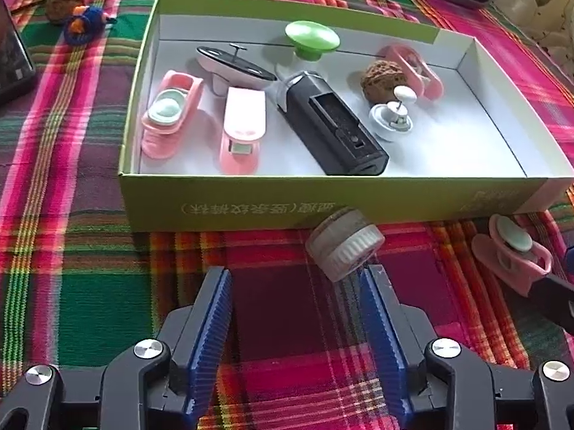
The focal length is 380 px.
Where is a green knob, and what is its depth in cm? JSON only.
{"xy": [311, 39], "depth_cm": 20.5}
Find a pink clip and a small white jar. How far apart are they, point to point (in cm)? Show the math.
Pink clip: pixel (514, 254), depth ≈ 15.7 cm
Small white jar: pixel (345, 242), depth ≈ 13.4 cm
Offset in the image plane ≈ 8.8 cm
Depth offset = 15.7 - 13.4 = 2.3 cm
Straight-line distance = √(offset in the image plane² + depth offset²) = √(8.8² + 2.3²) = 9.1 cm
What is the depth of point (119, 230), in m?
0.141
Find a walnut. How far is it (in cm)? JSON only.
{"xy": [382, 79], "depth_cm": 21.4}
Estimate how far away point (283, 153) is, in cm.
18.6
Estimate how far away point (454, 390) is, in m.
0.063
